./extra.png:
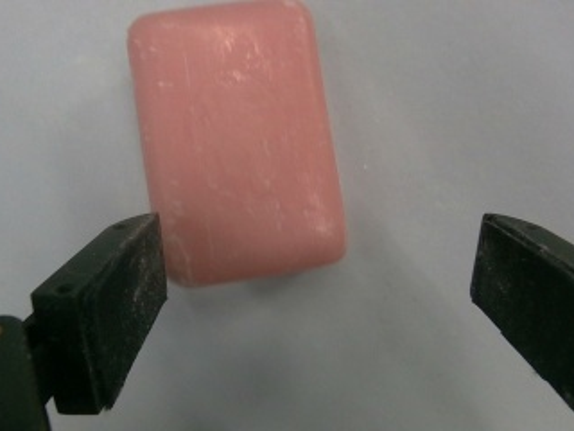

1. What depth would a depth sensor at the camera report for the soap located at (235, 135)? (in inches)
The soap located at (235, 135) sits about 4.0 in away.
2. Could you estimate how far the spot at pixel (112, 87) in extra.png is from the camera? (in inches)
Around 5.1 in.
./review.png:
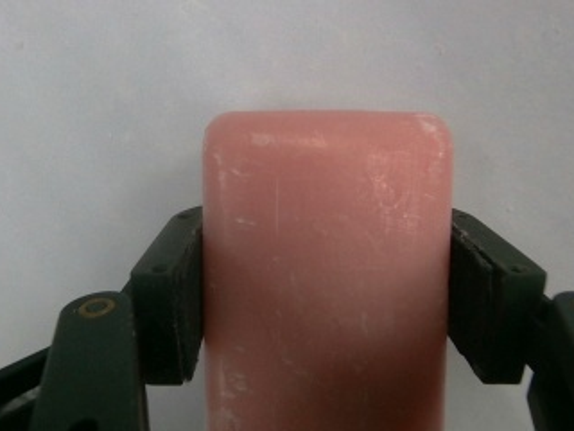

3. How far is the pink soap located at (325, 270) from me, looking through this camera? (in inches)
Depth: 3.0 in.
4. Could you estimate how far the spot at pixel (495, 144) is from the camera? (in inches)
About 4.0 in.
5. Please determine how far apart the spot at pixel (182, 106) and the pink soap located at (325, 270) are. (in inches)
Best guess: 2.4 in.
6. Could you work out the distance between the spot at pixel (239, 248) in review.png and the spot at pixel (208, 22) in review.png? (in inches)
The distance is about 2.5 in.
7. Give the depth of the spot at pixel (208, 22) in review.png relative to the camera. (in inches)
Around 4.1 in.
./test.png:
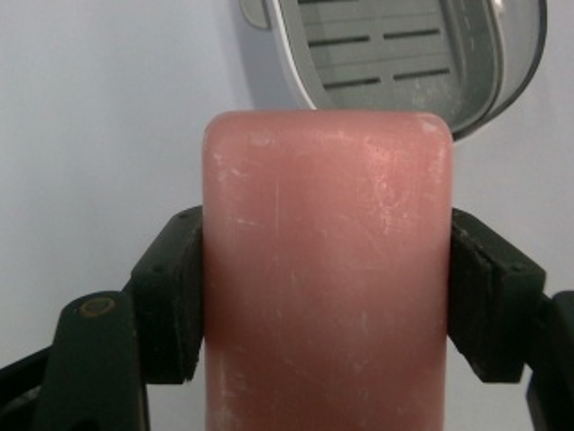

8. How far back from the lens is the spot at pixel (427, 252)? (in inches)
Approximately 3.1 in.
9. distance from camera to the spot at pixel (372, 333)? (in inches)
Estimated at 3.1 in.
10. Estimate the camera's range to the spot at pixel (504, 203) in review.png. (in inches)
That's 4.0 in.
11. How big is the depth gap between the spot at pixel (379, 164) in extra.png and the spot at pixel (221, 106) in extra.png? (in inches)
by 1.2 in
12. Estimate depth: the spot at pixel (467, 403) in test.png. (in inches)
6.8 in, roughly.
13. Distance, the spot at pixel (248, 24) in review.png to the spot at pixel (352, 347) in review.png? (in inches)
Approximately 3.3 in.
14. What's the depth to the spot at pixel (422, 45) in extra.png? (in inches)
It's about 5.3 in away.
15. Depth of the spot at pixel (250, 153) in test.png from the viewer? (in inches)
That's 3.1 in.
